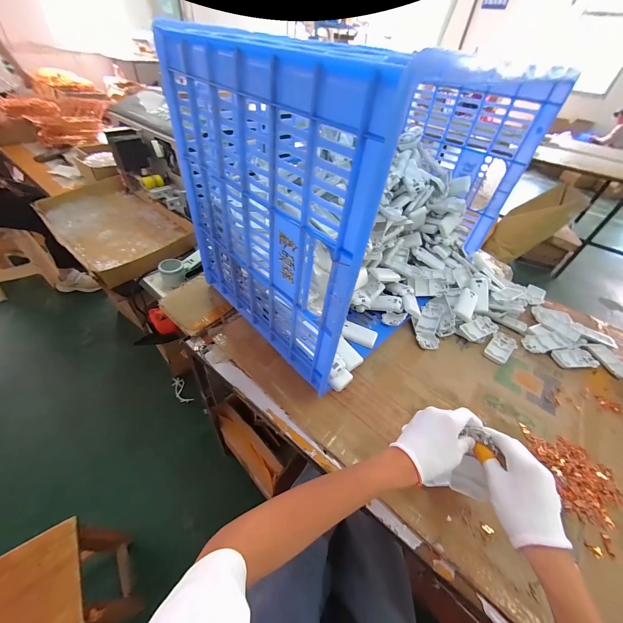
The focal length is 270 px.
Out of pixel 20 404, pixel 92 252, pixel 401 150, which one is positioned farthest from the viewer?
pixel 20 404

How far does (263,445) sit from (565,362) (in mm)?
757

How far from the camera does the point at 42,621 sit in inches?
20.36

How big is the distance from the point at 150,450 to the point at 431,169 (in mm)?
1528

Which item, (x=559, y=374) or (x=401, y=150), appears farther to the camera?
(x=401, y=150)

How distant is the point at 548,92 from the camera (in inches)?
21.41

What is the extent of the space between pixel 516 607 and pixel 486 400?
0.292m

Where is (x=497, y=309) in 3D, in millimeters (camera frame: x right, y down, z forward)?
(462, -5, 674)

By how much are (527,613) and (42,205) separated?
139.9 centimetres

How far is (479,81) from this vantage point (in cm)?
61.5

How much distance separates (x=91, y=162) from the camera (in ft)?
3.229

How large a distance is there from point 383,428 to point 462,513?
0.159 metres

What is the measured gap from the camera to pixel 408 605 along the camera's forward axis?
45.4 cm

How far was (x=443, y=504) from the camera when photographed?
0.421 meters

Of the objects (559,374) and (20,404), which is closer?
(559,374)

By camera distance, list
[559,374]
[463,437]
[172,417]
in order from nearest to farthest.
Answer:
1. [463,437]
2. [559,374]
3. [172,417]

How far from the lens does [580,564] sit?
371 mm

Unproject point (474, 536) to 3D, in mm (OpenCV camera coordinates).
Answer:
(234, 323, 389)

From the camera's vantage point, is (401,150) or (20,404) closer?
(401,150)

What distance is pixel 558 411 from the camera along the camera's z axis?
1.706 ft

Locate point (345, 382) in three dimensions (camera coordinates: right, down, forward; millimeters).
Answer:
(62, 131, 504)

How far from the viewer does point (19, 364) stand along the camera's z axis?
4.420 feet

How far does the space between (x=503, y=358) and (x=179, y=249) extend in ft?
2.804
